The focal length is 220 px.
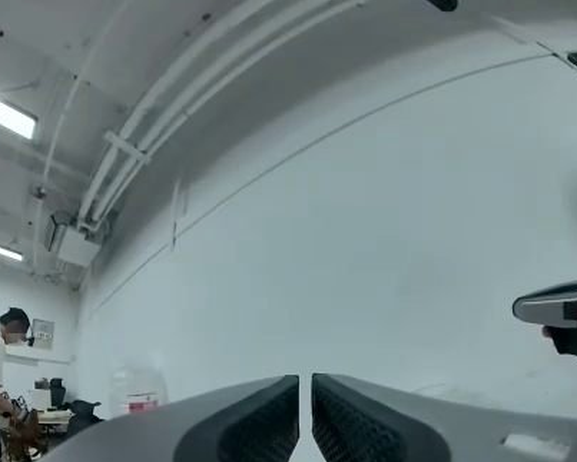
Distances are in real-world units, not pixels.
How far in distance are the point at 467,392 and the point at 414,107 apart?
100.0cm

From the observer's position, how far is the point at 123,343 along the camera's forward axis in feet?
4.724

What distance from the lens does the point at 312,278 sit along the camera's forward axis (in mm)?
719

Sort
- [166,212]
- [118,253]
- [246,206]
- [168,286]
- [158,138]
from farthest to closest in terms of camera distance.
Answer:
[118,253]
[166,212]
[158,138]
[168,286]
[246,206]

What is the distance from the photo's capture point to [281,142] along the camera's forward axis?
44.89 inches

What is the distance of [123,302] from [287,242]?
5.921ft

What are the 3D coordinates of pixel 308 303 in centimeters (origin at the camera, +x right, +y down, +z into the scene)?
(6.5, 24.2, 68.8)

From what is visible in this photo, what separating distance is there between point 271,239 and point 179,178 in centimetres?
129.2

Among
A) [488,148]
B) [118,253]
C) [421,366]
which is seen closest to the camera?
[421,366]

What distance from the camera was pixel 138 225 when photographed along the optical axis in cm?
204.5

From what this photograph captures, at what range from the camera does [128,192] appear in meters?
2.560

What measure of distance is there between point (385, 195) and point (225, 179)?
0.960 metres

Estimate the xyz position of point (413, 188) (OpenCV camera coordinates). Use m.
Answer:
(0.399, -0.150, 0.642)

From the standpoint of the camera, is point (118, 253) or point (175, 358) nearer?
point (175, 358)

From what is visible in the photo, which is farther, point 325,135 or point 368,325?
point 325,135

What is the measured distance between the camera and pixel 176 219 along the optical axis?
58.74 inches

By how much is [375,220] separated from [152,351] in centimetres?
147.0

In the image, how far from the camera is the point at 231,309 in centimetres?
87.7

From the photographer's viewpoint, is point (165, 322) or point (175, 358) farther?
point (165, 322)

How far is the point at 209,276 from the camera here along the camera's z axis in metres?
1.042

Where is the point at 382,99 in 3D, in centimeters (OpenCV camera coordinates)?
(40.9, -60.8, 87.1)

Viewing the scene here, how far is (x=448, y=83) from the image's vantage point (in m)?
0.711

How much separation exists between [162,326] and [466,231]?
1.544 metres
